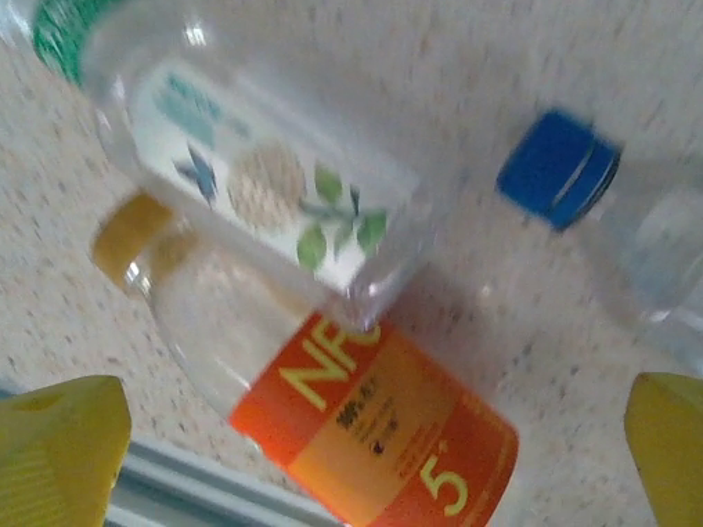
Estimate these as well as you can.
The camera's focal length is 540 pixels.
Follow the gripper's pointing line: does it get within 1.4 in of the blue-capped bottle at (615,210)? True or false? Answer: false
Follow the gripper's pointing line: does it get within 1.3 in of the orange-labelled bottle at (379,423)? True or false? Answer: false
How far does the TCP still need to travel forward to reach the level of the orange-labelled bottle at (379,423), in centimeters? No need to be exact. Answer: 4 cm
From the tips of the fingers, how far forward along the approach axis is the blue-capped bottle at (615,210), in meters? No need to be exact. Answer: 0.09 m
